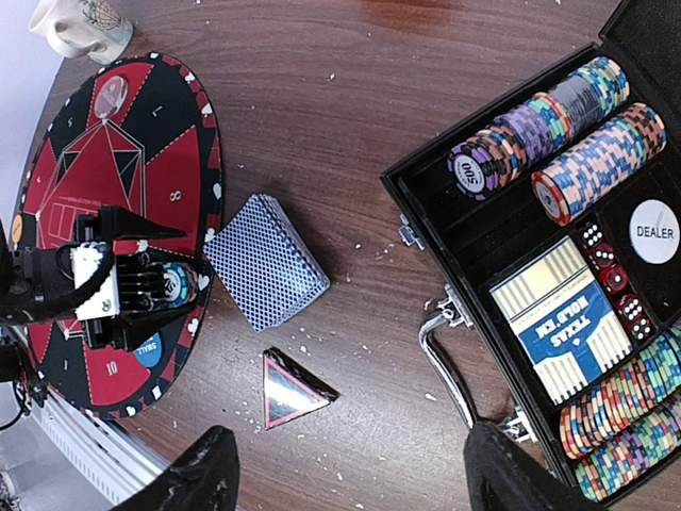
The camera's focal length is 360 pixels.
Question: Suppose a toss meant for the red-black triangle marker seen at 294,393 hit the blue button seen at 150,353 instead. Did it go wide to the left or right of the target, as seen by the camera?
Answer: left

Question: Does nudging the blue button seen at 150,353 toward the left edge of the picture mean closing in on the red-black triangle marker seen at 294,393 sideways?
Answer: no

